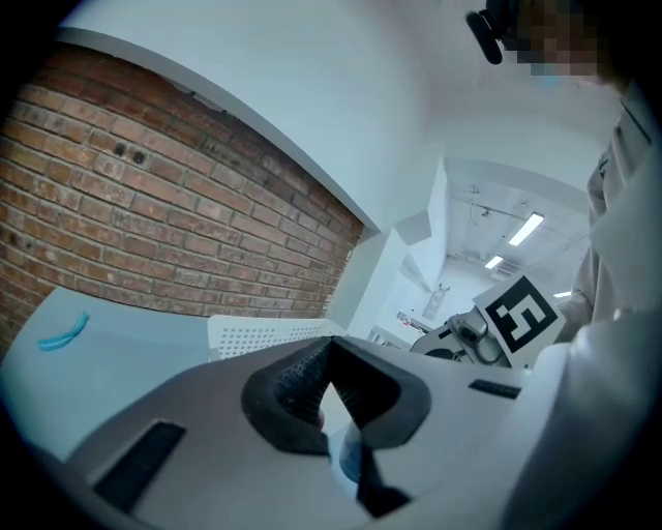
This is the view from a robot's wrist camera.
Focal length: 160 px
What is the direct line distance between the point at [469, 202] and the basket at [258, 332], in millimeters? 3675 mm
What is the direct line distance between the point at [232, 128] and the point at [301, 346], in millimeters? 613 mm
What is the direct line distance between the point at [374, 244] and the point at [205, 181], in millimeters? 871 mm
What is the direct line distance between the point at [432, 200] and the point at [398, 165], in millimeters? 301 mm
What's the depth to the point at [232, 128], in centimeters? 35.5 cm
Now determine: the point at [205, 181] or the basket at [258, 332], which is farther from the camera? the point at [205, 181]
